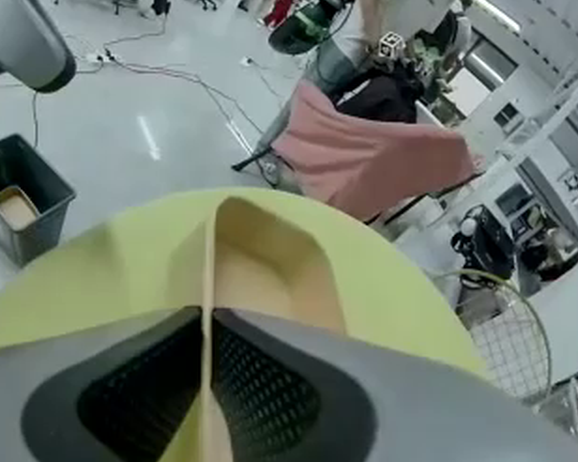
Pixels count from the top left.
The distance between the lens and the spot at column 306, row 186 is 1.25 m.
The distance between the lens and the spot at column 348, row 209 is 1.19 m.
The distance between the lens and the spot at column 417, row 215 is 2.48 m.
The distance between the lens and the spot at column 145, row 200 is 1.01 m.
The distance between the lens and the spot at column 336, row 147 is 1.10 m.
